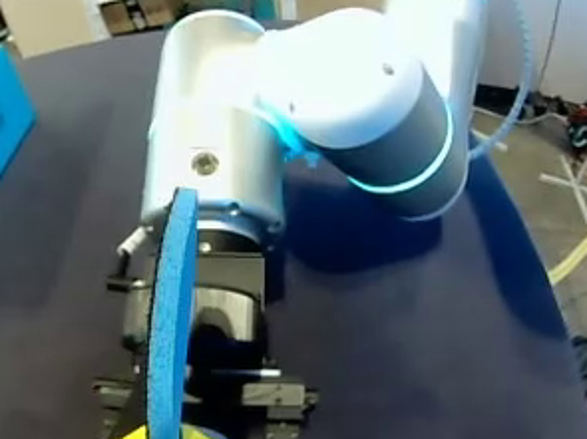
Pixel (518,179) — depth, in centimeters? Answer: 171.2 cm
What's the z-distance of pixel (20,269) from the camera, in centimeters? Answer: 35.9 cm
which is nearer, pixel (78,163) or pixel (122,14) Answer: pixel (78,163)
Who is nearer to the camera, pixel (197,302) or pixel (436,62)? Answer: pixel (197,302)
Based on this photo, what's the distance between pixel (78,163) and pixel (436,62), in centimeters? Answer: 42.3 cm
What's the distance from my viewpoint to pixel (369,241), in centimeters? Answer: 40.0 cm
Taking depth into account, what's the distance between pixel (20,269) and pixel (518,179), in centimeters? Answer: 189.9 cm
